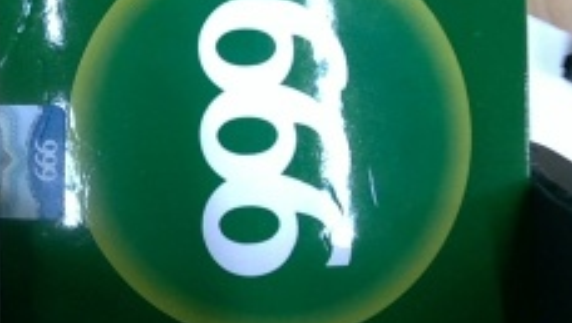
1. Along the viewing direction, how far away is the spot at x=141, y=294?
(A) 41mm
(B) 76mm
B
2. Along the viewing direction, how far away is the spot at x=304, y=6?
(A) 77mm
(B) 443mm
(C) 248mm
(D) 138mm
A
3. Along the viewing direction, how far away is the spot at x=307, y=284?
(A) 161mm
(B) 40mm
(C) 80mm
C
4. Along the viewing direction, how far away is the spot at x=425, y=309?
(A) 138mm
(B) 226mm
(C) 84mm
(D) 370mm
C
5. Along the viewing direction, how far away is the spot at x=307, y=61?
(A) 78mm
(B) 274mm
(C) 515mm
(D) 146mm
A
6. Along the viewing direction, how far away is the spot at x=344, y=28?
(A) 169mm
(B) 780mm
(C) 79mm
(D) 363mm
C
7. How far from the spot at x=307, y=284 is the spot at x=287, y=219?
(A) 10mm
(B) 20mm
A
8. Camera distance of the spot at x=287, y=219?
(A) 160mm
(B) 79mm
(C) 112mm
B
